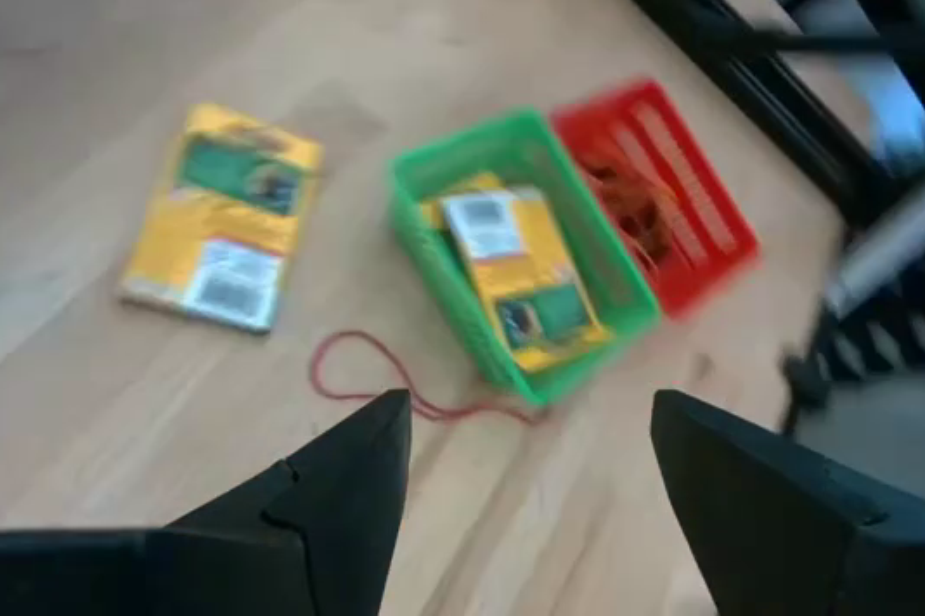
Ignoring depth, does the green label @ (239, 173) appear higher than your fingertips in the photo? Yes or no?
Yes

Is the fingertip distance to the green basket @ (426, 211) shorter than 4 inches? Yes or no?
No

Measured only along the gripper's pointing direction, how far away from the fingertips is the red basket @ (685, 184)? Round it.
32 centimeters

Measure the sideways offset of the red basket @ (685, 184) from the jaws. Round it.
14 centimeters right

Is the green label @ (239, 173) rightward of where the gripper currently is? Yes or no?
No

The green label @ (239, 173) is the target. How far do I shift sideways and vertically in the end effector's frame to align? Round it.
14 centimeters left; 2 centimeters up

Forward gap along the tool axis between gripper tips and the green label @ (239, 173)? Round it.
22 centimeters

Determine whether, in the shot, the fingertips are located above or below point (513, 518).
Above

